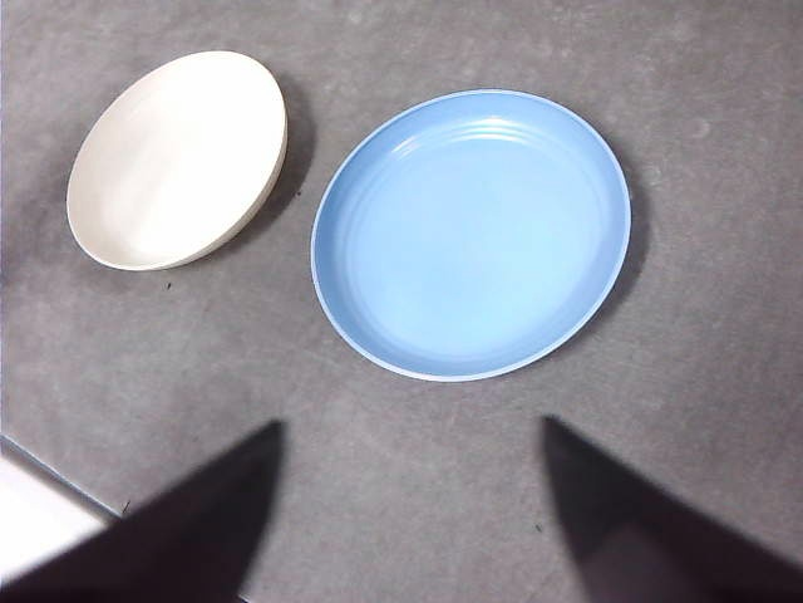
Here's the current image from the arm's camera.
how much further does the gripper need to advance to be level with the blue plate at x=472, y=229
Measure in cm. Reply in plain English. The gripper's remaining advance to be level with the blue plate at x=472, y=229 is 25.7 cm.
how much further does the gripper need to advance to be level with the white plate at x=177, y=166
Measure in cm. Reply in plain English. The gripper's remaining advance to be level with the white plate at x=177, y=166 is 37.4 cm.
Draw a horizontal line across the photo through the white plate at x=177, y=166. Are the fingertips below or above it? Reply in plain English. The fingertips appear below the white plate at x=177, y=166 in the photo.
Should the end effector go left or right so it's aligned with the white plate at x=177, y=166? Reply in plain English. From the hand's current position, the white plate at x=177, y=166 is to the left.
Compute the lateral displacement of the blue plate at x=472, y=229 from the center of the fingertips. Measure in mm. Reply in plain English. Laterally, the blue plate at x=472, y=229 lies away from the gripper tips by 39 mm right.
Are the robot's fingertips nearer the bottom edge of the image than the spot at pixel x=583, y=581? No.
